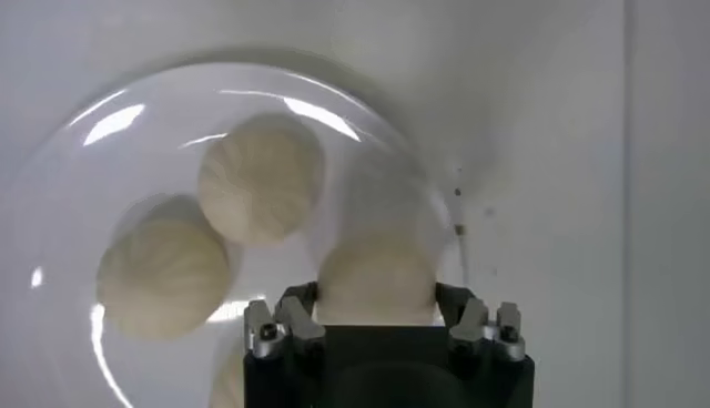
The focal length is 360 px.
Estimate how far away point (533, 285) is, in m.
0.335
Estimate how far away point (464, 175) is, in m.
0.325
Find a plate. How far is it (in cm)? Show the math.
Pixel: (112, 170)
Endpoints: (121, 89), (239, 334)
Apparent span = √((239 − 121)² + (334 − 89)²) = 272 px
Physical span ≈ 21.1 cm
Distance = focal length × physical span ÷ apparent span = 360 × 21.1 ÷ 272 = 27.9 cm
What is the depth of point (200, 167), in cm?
27.9
